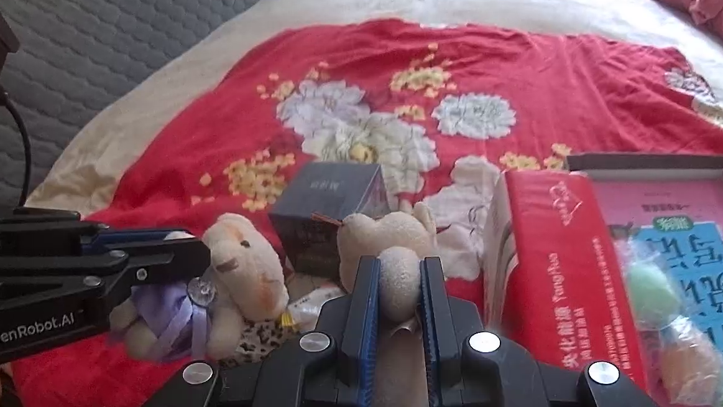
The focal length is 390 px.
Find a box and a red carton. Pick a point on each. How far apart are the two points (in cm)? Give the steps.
Box: pixel (326, 189), depth ≈ 30.9 cm
Red carton: pixel (554, 290), depth ≈ 18.9 cm
Difference across the image ≈ 15.2 cm
Depth difference = 30.9 - 18.9 = 12.0 cm
Distance = √(difference across the image² + depth difference²) = √(15.2² + 12.0²) = 19.4 cm
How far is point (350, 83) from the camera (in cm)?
58.3
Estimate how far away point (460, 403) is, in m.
0.064
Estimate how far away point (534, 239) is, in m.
0.217
